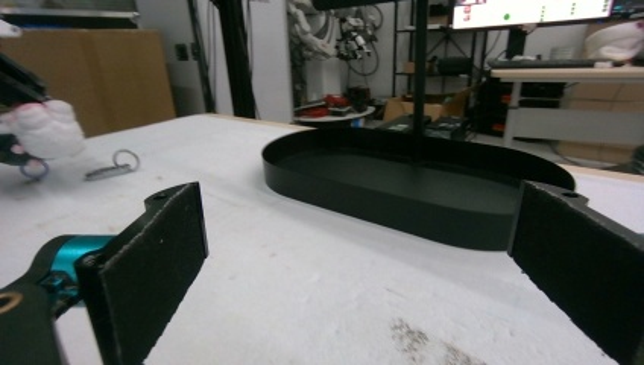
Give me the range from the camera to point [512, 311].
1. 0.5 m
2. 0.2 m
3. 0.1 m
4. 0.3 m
2.
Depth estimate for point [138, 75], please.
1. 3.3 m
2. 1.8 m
2.
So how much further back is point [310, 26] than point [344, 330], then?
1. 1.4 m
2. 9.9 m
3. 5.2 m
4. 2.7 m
4.
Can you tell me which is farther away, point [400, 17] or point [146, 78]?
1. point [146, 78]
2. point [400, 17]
2.
